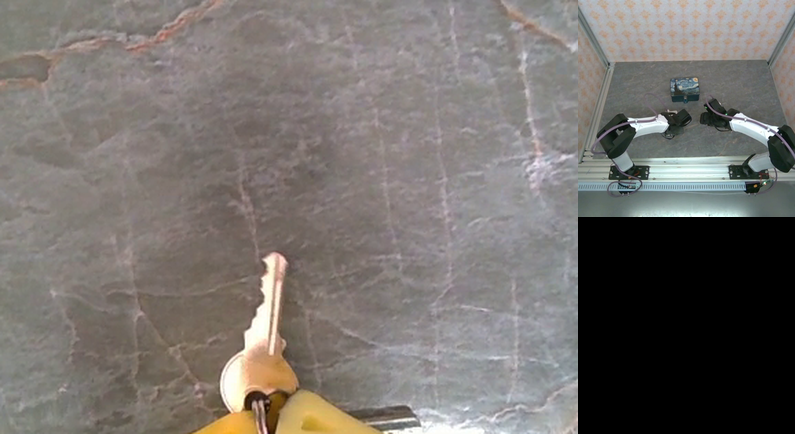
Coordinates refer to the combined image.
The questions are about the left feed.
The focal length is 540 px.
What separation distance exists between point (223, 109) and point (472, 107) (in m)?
0.042

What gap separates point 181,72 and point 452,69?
0.045 metres

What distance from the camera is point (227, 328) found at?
94mm

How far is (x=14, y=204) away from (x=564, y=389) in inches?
4.06

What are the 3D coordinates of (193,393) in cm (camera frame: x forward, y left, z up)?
(9.5, 1.7, -3.1)

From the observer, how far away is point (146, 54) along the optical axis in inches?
3.44

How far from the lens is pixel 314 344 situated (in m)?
0.096

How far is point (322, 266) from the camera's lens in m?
0.094

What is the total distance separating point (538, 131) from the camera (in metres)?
0.094

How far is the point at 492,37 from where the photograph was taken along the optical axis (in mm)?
91

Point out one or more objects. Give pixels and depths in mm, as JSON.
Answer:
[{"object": "key", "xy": [267, 339], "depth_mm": 94}]

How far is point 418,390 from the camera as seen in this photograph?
98 mm

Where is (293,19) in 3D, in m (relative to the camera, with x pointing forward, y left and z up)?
(0.089, -0.001, 0.032)

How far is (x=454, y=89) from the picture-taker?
9.2 cm
